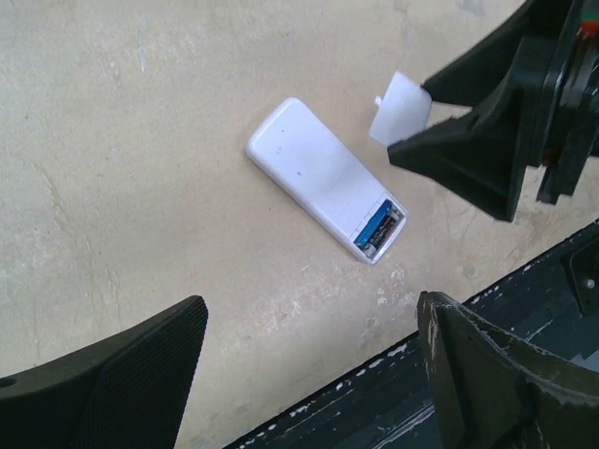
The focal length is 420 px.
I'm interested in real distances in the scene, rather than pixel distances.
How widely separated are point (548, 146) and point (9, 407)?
0.188m

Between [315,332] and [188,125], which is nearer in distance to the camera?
[188,125]

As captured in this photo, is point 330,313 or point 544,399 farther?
point 330,313

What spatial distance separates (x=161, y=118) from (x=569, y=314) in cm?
41.4

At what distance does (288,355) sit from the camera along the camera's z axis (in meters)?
0.310

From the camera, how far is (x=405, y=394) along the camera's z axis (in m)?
0.338

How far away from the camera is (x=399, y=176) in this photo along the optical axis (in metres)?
0.339

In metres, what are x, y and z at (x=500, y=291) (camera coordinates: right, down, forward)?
(0.188, 0.062, 0.373)

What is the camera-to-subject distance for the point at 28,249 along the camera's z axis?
0.258 metres

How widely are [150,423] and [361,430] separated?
0.853ft

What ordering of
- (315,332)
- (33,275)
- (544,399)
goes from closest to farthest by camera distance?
1. (544,399)
2. (33,275)
3. (315,332)

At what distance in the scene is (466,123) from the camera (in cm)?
18.4

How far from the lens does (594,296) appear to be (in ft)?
1.321

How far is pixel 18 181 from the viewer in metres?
0.257

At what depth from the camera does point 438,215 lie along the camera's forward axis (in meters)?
0.352

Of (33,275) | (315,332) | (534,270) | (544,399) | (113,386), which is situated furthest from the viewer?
(534,270)

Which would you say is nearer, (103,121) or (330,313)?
(103,121)

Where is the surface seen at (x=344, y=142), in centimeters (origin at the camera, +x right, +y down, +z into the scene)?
(3.6, -6.4, 32.3)

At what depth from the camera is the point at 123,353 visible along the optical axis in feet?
0.314

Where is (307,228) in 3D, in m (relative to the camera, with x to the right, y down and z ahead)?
(0.007, 0.003, 0.314)

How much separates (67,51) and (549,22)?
26.7 centimetres

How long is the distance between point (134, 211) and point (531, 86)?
0.234m

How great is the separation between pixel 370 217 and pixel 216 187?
0.114 m
